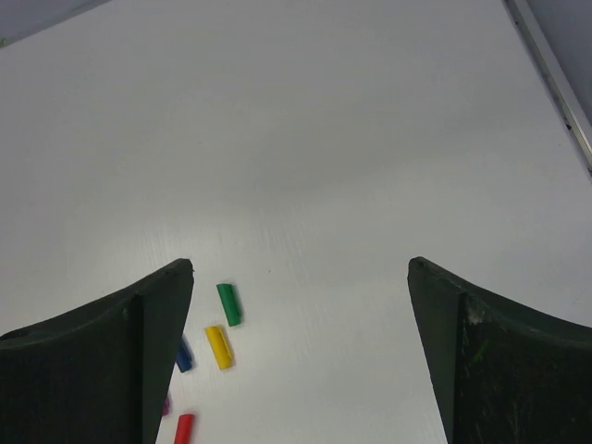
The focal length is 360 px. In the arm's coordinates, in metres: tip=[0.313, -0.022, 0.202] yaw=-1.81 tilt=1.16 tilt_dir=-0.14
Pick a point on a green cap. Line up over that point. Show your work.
Green cap: at (228, 300)
Spot straight below the gripper: (350, 296)
Error right in the picture ≈ -0.113 m
Error up in the picture ≈ -0.002 m
Picture right, in the arm's axes = (cos(yaw), sin(yaw)) = (cos(-1.81), sin(-1.81)) = (-0.237, -0.972)
Picture up, in the arm's axes = (-sin(yaw), cos(yaw)) = (0.972, -0.237)
Move = error right × picture right + error up × picture up = -0.113 × (-0.237, -0.972) + (-0.002) × (0.972, -0.237) = (0.025, 0.110) m
New position = tip + move = (0.313, -0.022) + (0.025, 0.110) = (0.338, 0.088) m
Distance to move = √(0.025² + 0.110²) = 0.113 m
Lined up before moving (within 0.02 m)? 0.113 ≥ 0.02, so no
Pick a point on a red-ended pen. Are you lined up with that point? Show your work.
Red-ended pen: at (186, 420)
Spot straight below the gripper: (350, 296)
Error right in the picture ≈ -0.153 m
Error up in the picture ≈ -0.109 m
Picture right, in the arm's axes = (cos(yaw), sin(yaw)) = (cos(-1.81), sin(-1.81)) = (-0.237, -0.972)
Picture up, in the arm's axes = (-sin(yaw), cos(yaw)) = (0.972, -0.237)
Move = error right × picture right + error up × picture up = -0.153 × (-0.237, -0.972) + (-0.109) × (0.972, -0.237) = (-0.070, 0.175) m
New position = tip + move = (0.313, -0.022) + (-0.070, 0.175) = (0.243, 0.153) m
Distance to move = √((-0.070)² + 0.175²) = 0.188 m
Lined up (within 0.02 m)? 0.188 ≥ 0.02, so no
